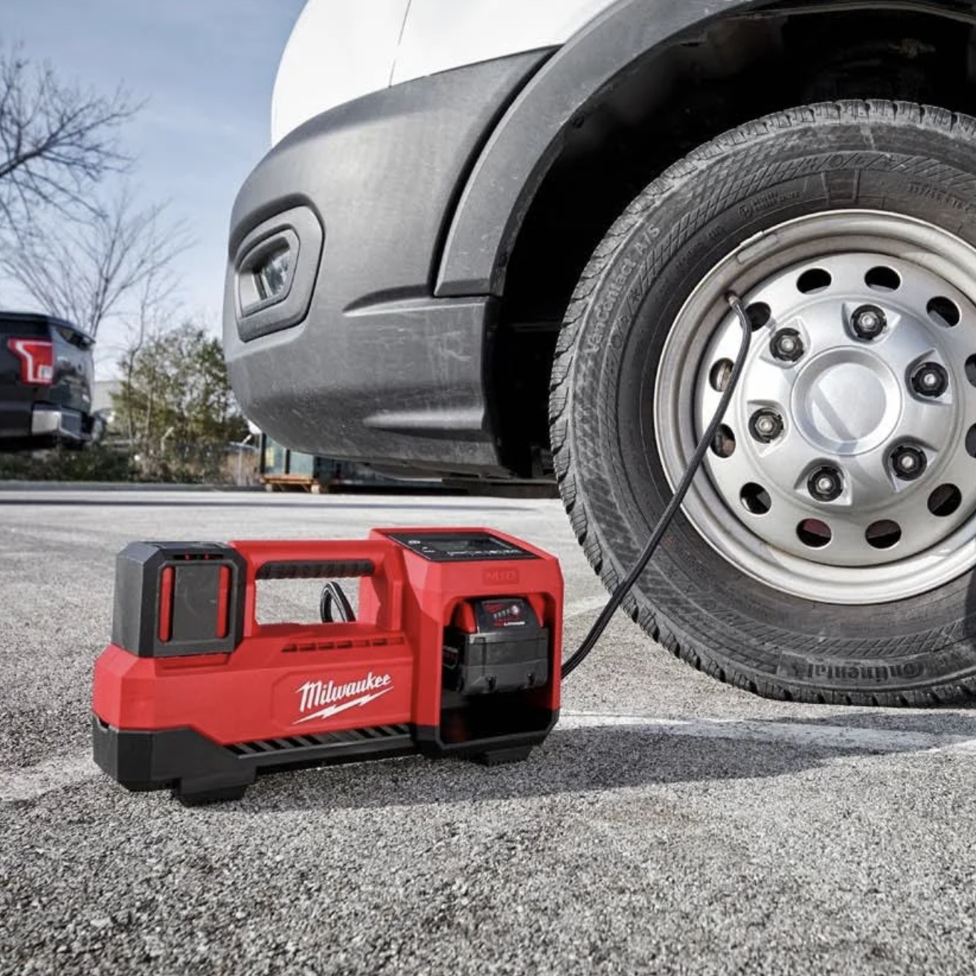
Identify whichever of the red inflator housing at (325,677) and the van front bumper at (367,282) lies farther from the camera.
the van front bumper
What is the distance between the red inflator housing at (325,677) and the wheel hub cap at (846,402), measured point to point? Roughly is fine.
61 centimetres
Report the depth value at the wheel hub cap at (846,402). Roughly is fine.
130 centimetres
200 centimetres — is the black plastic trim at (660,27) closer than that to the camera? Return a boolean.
true
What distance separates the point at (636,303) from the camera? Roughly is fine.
134 centimetres
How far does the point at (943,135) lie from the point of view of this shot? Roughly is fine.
130 centimetres
